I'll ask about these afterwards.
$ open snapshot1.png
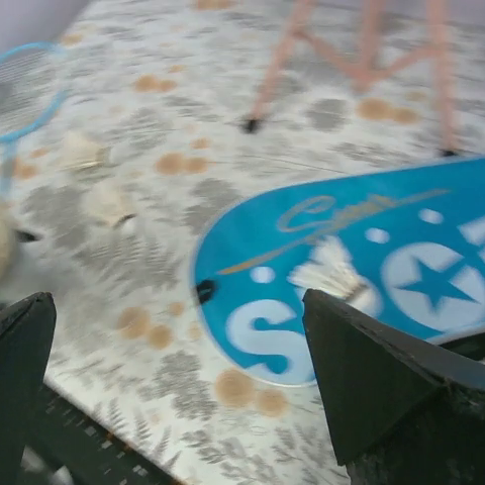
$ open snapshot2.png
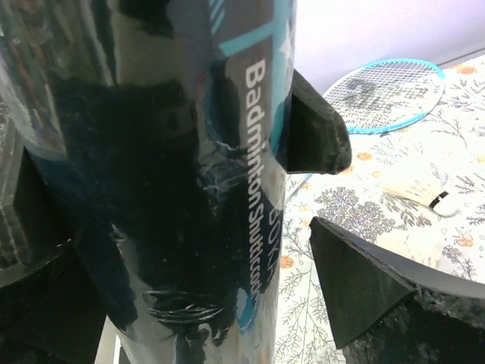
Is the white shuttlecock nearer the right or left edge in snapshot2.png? right
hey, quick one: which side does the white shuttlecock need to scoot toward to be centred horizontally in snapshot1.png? right
